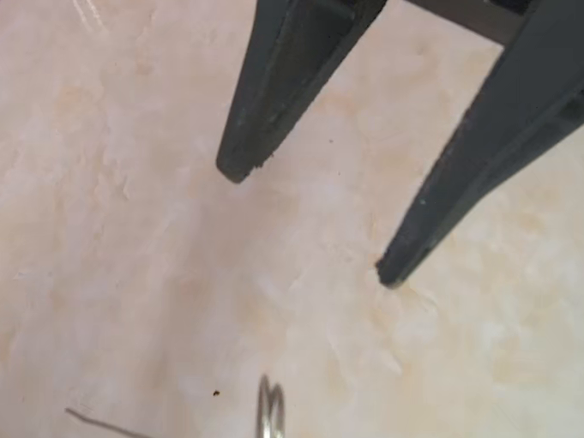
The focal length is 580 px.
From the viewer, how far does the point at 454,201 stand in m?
0.119

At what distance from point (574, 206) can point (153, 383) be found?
0.308 metres

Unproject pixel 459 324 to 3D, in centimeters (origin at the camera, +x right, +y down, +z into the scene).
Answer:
(10.4, 6.2, 37.7)

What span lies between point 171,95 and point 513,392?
367mm

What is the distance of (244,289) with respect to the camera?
1.361 ft

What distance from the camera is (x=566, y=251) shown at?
39.2cm

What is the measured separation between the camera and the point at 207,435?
364mm

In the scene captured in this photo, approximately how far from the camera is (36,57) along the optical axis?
60.6 centimetres

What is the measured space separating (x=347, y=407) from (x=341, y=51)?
0.813ft

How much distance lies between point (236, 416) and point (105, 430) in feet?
0.293

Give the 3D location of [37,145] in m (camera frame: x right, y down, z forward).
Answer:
(-0.245, -0.066, 0.531)

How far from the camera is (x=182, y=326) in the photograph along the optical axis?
408 millimetres

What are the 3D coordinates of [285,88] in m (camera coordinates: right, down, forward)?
(-0.002, -0.031, 0.147)

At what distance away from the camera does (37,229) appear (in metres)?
0.477

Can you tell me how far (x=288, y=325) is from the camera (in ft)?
1.296

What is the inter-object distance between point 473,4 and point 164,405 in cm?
30.9

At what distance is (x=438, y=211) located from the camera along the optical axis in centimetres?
12.0

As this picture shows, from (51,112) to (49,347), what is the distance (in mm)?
240
